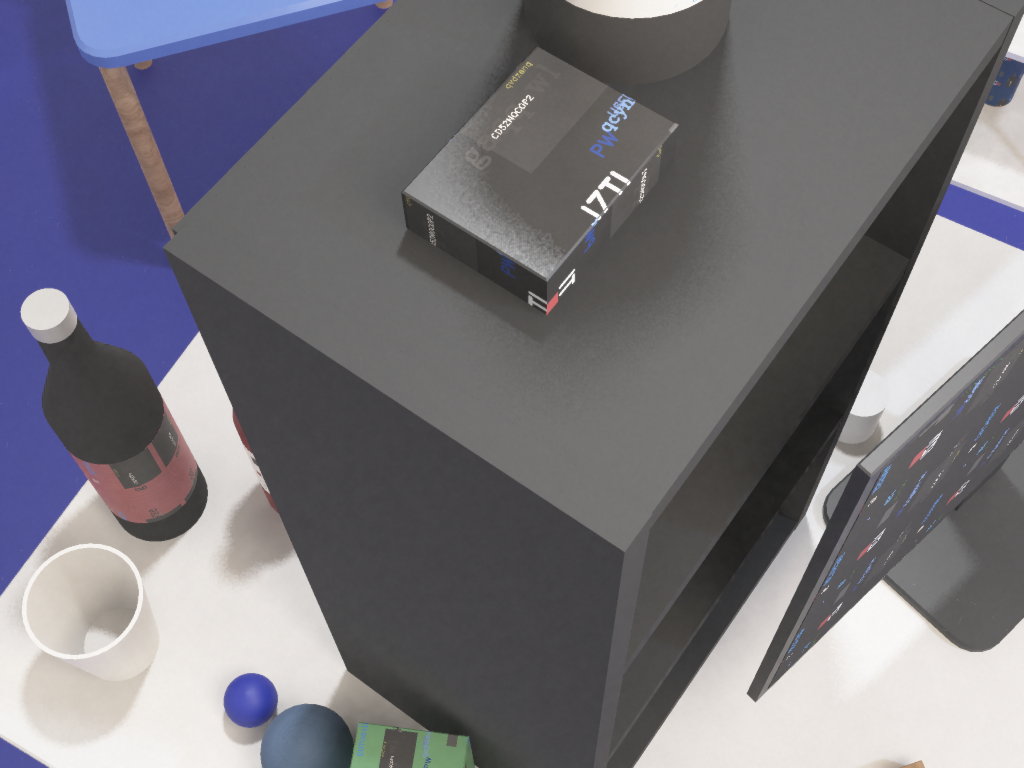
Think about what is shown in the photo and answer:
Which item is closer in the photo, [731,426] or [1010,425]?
[731,426]

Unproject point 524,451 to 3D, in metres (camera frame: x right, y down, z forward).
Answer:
(0.004, 0.024, 0.509)

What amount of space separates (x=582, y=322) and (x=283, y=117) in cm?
15.6

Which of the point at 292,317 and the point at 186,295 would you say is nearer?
the point at 292,317

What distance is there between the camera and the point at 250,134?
2084 mm

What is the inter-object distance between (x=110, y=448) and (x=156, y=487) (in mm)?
82

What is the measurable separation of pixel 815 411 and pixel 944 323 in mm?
323

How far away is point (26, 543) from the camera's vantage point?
1793 mm

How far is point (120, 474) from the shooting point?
1.011 m

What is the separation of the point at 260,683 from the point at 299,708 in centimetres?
4.5

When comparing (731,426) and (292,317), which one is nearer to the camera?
(292,317)

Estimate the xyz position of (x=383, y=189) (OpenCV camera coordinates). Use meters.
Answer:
(-0.051, -0.078, 0.564)

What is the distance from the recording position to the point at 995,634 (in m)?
1.069

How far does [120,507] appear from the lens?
1.068 metres

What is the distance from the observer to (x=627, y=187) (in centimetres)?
53.4

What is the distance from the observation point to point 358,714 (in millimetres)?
1061

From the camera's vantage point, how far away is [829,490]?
3.730 ft

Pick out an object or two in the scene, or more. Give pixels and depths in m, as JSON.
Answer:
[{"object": "box", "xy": [540, 178], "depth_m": 0.534}, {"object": "bottle", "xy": [115, 424], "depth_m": 0.959}]
